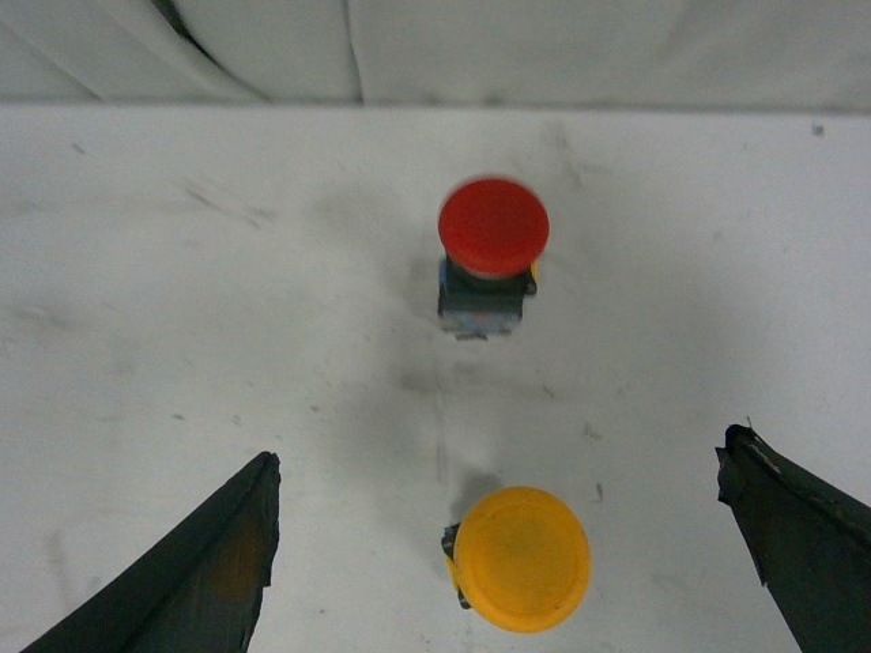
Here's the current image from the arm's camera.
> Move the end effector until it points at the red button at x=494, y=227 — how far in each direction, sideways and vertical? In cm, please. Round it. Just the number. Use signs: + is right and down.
[+1, -1]
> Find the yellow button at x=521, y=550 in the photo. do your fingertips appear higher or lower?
higher
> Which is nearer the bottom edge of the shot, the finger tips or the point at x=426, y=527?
the point at x=426, y=527
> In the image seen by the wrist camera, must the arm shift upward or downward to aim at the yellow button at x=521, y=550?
down
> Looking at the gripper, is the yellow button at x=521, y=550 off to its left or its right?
right
